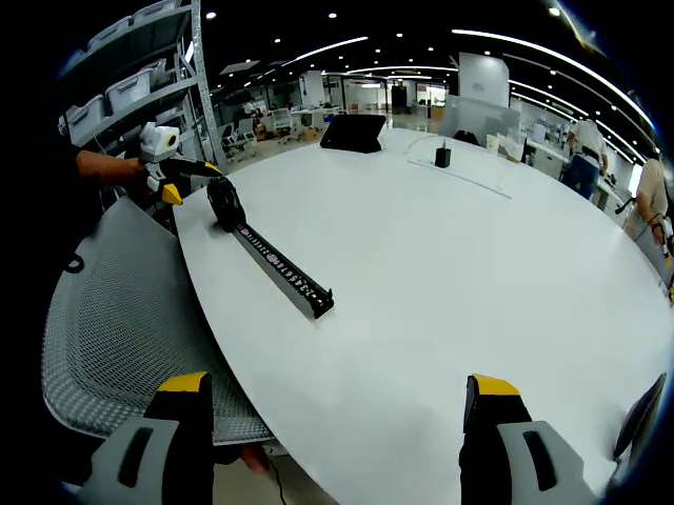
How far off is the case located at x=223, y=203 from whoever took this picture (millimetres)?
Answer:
Measured from the camera, the case located at x=223, y=203 is 332 mm away.
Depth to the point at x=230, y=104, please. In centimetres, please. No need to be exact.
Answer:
The point at x=230, y=104 appears at a camera distance of 377 cm.
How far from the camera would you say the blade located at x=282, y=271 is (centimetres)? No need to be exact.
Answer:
The blade located at x=282, y=271 has a depth from the camera of 26 cm.
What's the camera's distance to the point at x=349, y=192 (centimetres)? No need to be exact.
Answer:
Relative to the camera, the point at x=349, y=192 sits at a depth of 41 cm.
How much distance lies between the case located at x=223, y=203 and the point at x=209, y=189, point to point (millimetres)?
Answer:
The distance from the case located at x=223, y=203 to the point at x=209, y=189 is 51 mm.
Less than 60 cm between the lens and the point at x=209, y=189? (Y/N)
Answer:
Y
